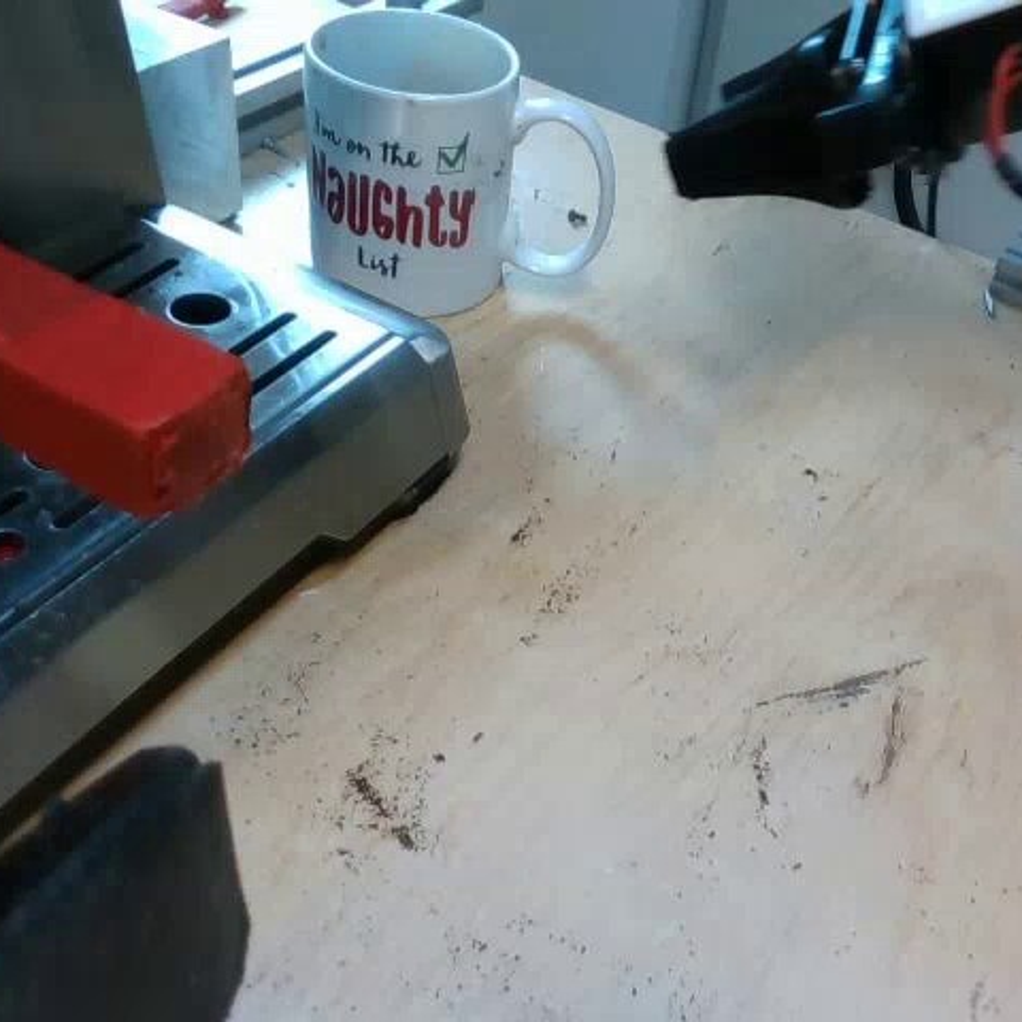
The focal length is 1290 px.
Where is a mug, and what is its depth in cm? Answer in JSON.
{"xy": [409, 160], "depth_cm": 48.4}
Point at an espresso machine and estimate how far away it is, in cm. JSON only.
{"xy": [22, 109], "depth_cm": 39.2}
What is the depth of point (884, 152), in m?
0.399
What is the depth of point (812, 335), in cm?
56.6
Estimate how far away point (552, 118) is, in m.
0.507
